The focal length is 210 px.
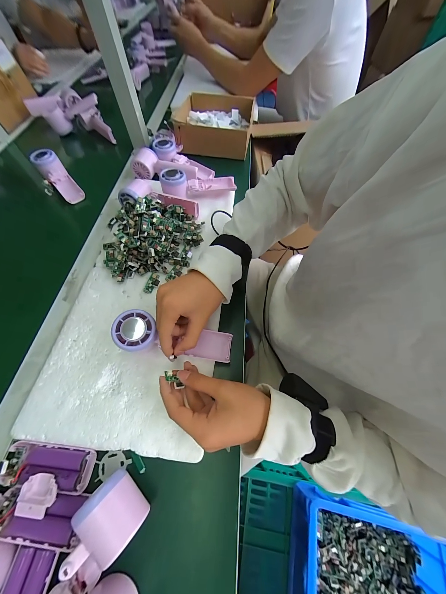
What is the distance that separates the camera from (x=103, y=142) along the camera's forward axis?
65.1cm

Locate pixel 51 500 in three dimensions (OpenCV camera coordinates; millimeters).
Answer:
(-186, 221, 225)

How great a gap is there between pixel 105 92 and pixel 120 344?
41.21 inches

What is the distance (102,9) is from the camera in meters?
0.378

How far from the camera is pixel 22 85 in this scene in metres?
0.632

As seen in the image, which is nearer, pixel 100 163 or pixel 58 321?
pixel 58 321

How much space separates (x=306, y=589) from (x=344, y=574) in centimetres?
7.8

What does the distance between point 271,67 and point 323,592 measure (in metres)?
1.275

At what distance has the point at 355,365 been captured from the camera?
23.6 centimetres

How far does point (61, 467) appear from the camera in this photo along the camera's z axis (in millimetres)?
246

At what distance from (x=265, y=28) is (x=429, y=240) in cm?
126.1

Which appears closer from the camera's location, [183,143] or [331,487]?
[331,487]

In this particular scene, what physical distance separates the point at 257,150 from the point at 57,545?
33.16 inches

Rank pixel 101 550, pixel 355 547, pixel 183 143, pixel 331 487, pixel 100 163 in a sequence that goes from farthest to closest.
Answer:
pixel 100 163
pixel 183 143
pixel 355 547
pixel 331 487
pixel 101 550

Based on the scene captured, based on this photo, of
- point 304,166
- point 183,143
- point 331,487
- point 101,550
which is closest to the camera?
point 101,550

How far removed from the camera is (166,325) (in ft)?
0.861

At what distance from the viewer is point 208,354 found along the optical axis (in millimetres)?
308

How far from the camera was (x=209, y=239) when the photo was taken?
429 mm

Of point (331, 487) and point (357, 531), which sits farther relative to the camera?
point (357, 531)

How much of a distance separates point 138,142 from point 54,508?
74.6 cm

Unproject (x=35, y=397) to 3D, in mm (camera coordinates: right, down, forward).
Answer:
(-259, 139, 287)

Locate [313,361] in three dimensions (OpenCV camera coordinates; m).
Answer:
(0.128, 0.091, 0.294)

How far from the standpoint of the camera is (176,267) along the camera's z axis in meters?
0.384
